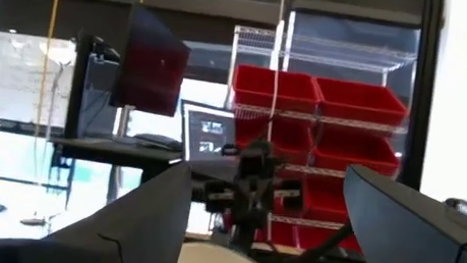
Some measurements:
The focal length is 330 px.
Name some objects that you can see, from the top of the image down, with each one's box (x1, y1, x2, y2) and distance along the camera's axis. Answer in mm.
1. black monitor: [110, 4, 190, 116]; 1373 mm
2. black monitor: [63, 32, 120, 139]; 1325 mm
3. red plastic bin: [233, 65, 319, 114]; 2254 mm
4. red plastic bin: [314, 77, 407, 126]; 2281 mm
5. black monitor: [181, 100, 235, 161]; 1394 mm
6. red plastic bin: [235, 117, 313, 165]; 2215 mm
7. red plastic bin: [312, 125, 399, 176]; 2250 mm
8. black desk: [51, 138, 182, 182]; 1153 mm

